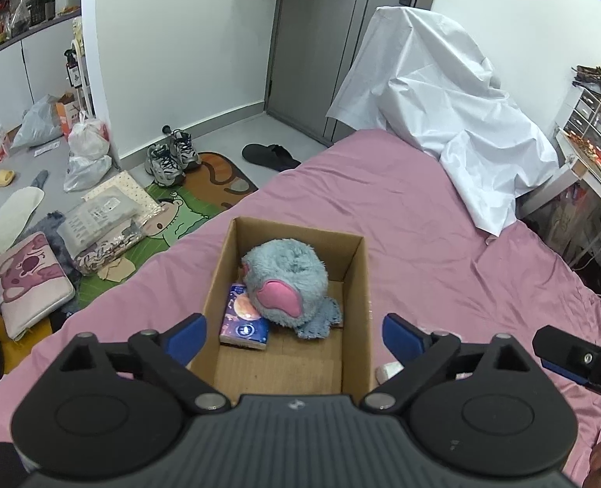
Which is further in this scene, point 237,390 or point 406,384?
point 237,390

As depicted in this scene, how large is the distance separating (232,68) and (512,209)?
4.424 feet

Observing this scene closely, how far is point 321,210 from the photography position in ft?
1.539

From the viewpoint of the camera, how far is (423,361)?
7.5cm

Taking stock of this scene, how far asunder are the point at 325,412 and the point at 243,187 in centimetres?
114.3

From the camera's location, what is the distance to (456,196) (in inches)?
21.90

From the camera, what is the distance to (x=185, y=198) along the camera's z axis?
1056 mm

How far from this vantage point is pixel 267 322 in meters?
0.312

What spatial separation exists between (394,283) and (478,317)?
15.0 centimetres

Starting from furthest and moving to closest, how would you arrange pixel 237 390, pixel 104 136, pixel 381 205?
pixel 104 136 → pixel 381 205 → pixel 237 390

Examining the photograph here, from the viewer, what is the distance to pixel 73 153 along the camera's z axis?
915mm

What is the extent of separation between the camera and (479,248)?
47.1 cm

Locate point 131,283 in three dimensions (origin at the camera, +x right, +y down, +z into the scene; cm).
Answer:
(-22.3, 5.1, 33.4)

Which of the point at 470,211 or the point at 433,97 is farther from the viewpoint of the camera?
the point at 433,97

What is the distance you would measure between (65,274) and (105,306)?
2.274ft

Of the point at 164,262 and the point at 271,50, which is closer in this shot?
the point at 164,262

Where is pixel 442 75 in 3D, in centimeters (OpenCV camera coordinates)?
(42.0, -49.8, 67.5)

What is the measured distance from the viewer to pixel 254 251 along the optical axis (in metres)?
0.308

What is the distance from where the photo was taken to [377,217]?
0.480 metres

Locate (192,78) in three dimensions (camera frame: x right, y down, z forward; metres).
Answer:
(-0.490, -0.764, 1.108)

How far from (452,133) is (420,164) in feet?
0.574

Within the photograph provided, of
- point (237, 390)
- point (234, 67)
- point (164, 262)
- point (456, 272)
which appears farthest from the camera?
point (234, 67)

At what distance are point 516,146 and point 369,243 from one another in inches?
21.46
